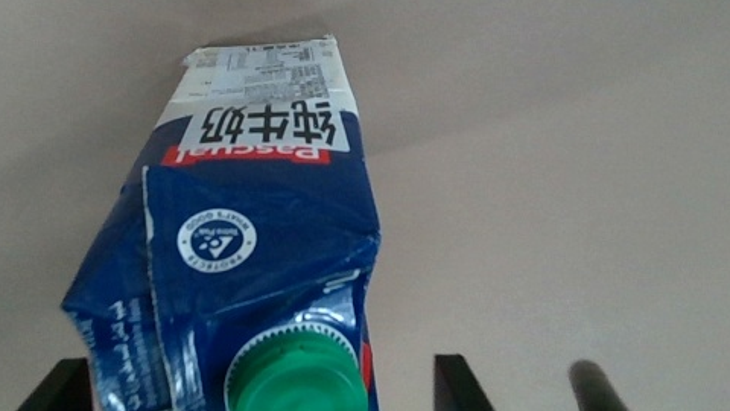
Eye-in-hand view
- the green cap seen at (295, 391) distance from fingertips: 4 cm
